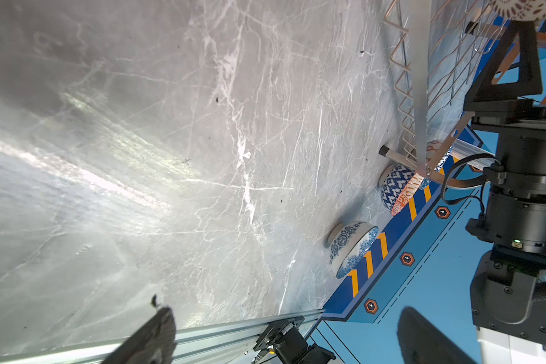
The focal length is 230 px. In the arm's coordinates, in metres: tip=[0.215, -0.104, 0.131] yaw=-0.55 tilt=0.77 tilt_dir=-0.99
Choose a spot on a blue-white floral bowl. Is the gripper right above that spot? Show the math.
Blue-white floral bowl: at (352, 238)
Going straight down, the gripper lands at: (168, 168)
Offset right in the image: about 0.219 m
Offset up in the image: about -0.233 m
Image right, in the arm's axes = (cos(yaw), sin(yaw)) = (cos(-0.55), sin(-0.55)) = (0.853, -0.523)
Image up, in the arm's axes = (-sin(yaw), cos(yaw)) = (0.523, 0.853)
Move = offset right * image right + offset up * image up = 0.219 * (0.853, -0.523) + (-0.233) * (0.523, 0.853) = (0.065, -0.313) m
Target = tip + move = (0.215, -0.104) + (0.065, -0.313) = (0.280, -0.417) m
Length of the move = sqrt(0.065^2 + (-0.313)^2) = 0.320 m
Lined up (within 0.02 m)? 0.320 >= 0.02, so no
